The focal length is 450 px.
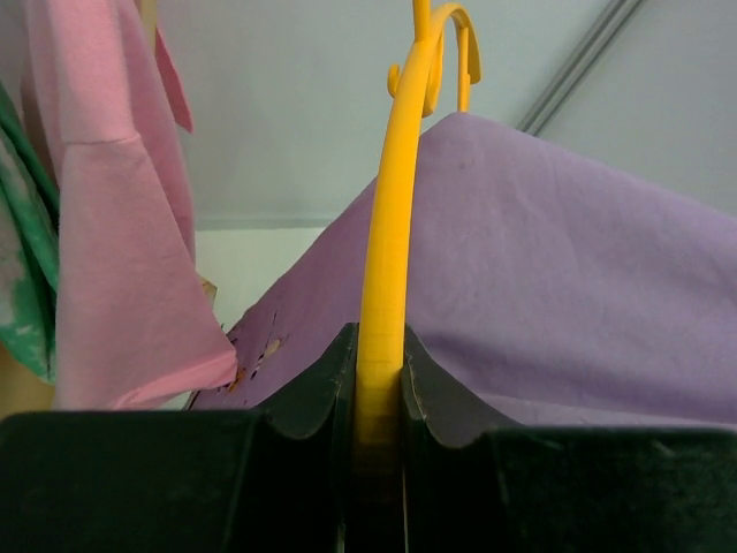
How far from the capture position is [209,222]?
71.3 cm

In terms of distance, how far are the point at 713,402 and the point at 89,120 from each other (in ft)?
0.856

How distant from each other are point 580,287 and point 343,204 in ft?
2.136

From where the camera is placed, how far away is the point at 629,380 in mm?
190

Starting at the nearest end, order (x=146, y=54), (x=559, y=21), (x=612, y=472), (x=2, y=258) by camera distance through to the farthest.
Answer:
(x=612, y=472)
(x=146, y=54)
(x=2, y=258)
(x=559, y=21)

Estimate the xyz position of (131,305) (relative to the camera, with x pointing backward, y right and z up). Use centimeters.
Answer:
(-20.4, -11.1, -1.3)

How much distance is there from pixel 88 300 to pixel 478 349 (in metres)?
0.170

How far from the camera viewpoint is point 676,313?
0.205 meters

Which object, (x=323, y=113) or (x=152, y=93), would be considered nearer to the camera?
(x=152, y=93)

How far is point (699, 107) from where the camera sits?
59.7cm

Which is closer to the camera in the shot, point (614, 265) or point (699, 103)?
point (614, 265)

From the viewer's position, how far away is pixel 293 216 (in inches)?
31.07

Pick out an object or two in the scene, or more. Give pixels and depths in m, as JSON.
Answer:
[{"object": "trousers", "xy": [553, 288], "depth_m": 0.207}]

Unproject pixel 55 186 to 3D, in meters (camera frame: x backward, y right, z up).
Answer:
(-0.254, -0.182, 0.052)

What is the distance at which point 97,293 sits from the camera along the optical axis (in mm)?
192

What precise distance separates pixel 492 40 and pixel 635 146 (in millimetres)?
268

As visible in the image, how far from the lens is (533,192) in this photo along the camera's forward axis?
235 millimetres

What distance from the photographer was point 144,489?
31 millimetres
